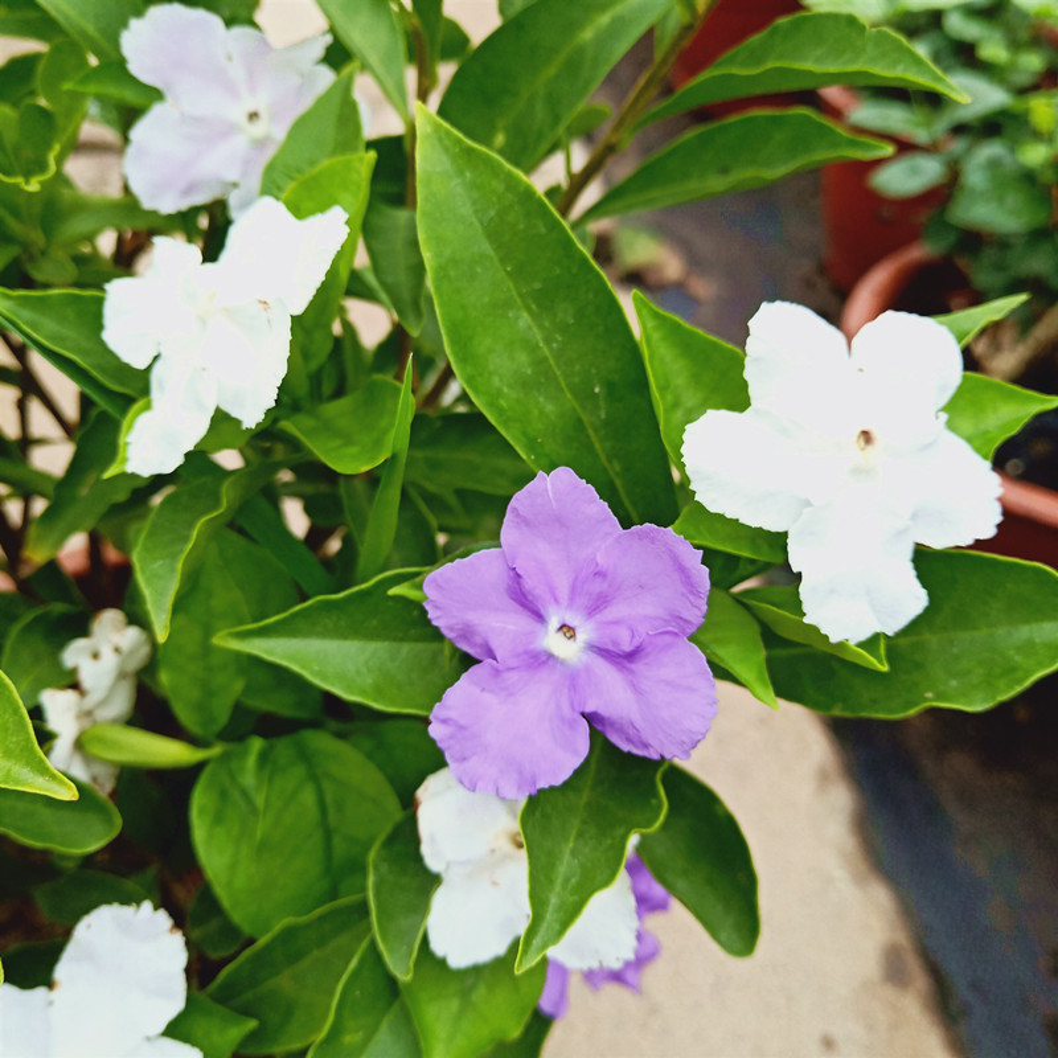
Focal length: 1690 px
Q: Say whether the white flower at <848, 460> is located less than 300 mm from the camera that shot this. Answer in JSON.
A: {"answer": true}
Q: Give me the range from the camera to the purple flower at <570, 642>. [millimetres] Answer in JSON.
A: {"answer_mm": 227}
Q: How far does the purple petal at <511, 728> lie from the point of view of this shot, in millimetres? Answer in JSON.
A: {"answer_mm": 219}
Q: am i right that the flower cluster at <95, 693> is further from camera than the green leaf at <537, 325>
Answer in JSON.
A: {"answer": true}
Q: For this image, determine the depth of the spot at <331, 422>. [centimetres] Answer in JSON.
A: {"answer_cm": 25.2}
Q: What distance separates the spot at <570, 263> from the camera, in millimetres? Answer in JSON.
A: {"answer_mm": 239}
